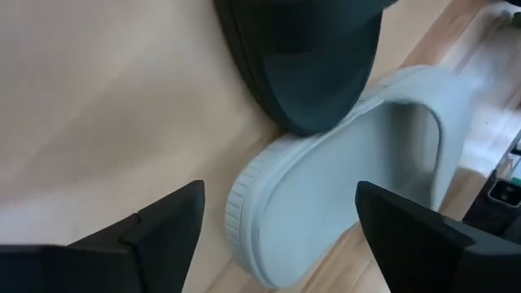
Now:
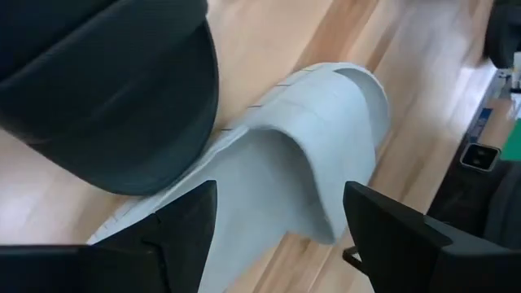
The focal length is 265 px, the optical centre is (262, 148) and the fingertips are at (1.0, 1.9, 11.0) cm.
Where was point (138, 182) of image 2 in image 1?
[304, 121]
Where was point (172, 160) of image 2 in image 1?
[329, 111]
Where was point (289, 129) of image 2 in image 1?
[430, 104]
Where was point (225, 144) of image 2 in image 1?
[364, 109]
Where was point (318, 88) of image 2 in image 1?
[437, 80]
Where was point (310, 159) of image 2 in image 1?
[444, 133]
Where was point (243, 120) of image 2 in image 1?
[374, 94]
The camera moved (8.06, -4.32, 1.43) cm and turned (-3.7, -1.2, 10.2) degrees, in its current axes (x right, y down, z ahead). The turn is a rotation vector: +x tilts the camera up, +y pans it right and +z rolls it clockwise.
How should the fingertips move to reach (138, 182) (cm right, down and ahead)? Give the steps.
Same point in image 1: (304, 121)
Lens distortion: small
Without the rotation = (304, 121) rotated by (3.7, 1.2, -10.2) degrees = (303, 96)
Parallax in x = 303 - 138 = 165 px
Pixels from centre = 303 - 262 = 41 px
Depth = (focal length * move right - pixels from centre * move ahead) / parallax = (265 * 8.06 - 41 * 1.43) / 165 = (2135.9 - 58.63) / 165 = 2077.27 / 165 = 12.6 cm
Right of the camera = (x - centre x) * depth / focal length = (138 - 262) * 12.6 / 265 = -5.9 cm
Down from the camera = (y - centre y) * depth / focal length = (182 - 148) * 12.6 / 265 = 1.6 cm
From the fingertips = (right, down, depth) - fingertips = (-5.9, 1.6, 12.6) - (1.0, 1.9, 11.0) = (-6.9, -0.3, 1.6) cm
If I closed now, would that point be between the fingertips? no
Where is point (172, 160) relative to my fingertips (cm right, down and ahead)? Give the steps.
Same point in image 1: (329, 111)
Lens distortion: small
Without the rotation = (329, 111) rotated by (3.7, 1.2, -10.2) degrees = (326, 81)
Parallax in x = 326 - 172 = 154 px
Pixels from centre = 326 - 262 = 64 px
Depth = (focal length * move right - pixels from centre * move ahead) / parallax = (265 * 8.06 - 64 * 1.43) / 154 = (2135.9 - 91.52) / 154 = 2044.38 / 154 = 13.3 cm
Right of the camera = (x - centre x) * depth / focal length = (172 - 262) * 13.3 / 265 = -4.5 cm
Down from the camera = (y - centre y) * depth / focal length = (160 - 148) * 13.3 / 265 = 0.6 cm
From the fingertips = (right, down, depth) - fingertips = (-4.5, 0.6, 13.3) - (1.0, 1.9, 11.0) = (-5.5, -1.3, 2.3) cm
If I closed now, would that point be between the fingertips? no
